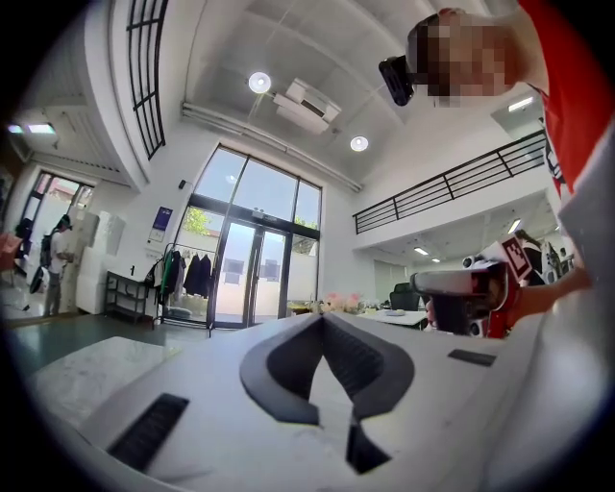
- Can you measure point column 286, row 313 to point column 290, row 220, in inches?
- Approximately 87.9 in.
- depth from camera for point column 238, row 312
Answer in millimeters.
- Approximately 2542 mm.
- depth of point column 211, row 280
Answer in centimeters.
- 235.0 cm or so.
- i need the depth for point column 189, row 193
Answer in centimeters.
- About 227.4 cm from the camera.
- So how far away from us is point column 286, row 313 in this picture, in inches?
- It's about 117.8 in away.
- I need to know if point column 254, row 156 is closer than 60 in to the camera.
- no
